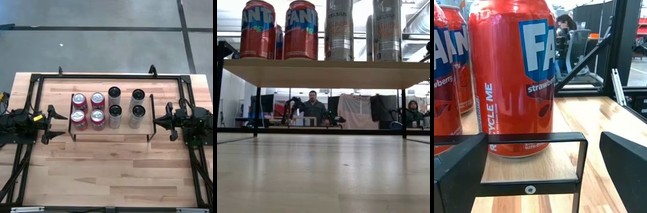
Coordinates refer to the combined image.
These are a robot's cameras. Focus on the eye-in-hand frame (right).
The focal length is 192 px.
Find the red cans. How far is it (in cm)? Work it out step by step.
Position in the image: (509, 77)
Edge pixels: (472, 67), (554, 65)
Size in the image = sqrt((554 - 472)^2 + (67 - 65)^2) = 82 px
Physical size ≈ 5.7 cm
Distance = focal length * physical size / size in the image = 192 * 5.7 / 82 = 13.3 cm
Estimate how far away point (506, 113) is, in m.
0.134
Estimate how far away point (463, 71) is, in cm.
22.6
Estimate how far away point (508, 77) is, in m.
0.124
